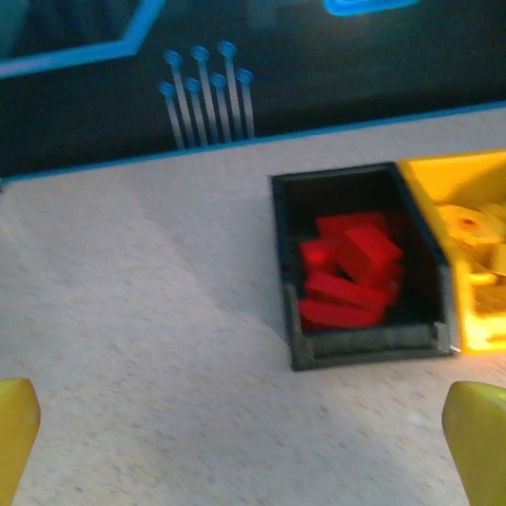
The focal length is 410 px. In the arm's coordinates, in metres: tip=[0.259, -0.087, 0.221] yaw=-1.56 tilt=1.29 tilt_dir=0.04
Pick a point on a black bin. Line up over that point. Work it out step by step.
Black bin: at (359, 344)
Going straight down, the gripper lands: below the picture
Offset right in the picture: about 0.068 m
Offset up in the picture: about 0.130 m
Picture right, in the arm's axes = (cos(yaw), sin(yaw)) = (cos(-1.56), sin(-1.56)) = (0.011, -1.000)
Picture up, in the arm's axes = (-sin(yaw), cos(yaw)) = (1.000, 0.011)
Move = offset right * picture right + offset up * picture up = 0.068 * (0.011, -1.000) + 0.130 * (1.000, 0.011) = (0.131, -0.067) m
Target = tip + move = (0.259, -0.087) + (0.131, -0.067) = (0.390, -0.154) m
Length of the move = sqrt(0.131^2 + (-0.067)^2) = 0.147 m
Already lined up (within 0.02 m)? 0.147 >= 0.02, so no
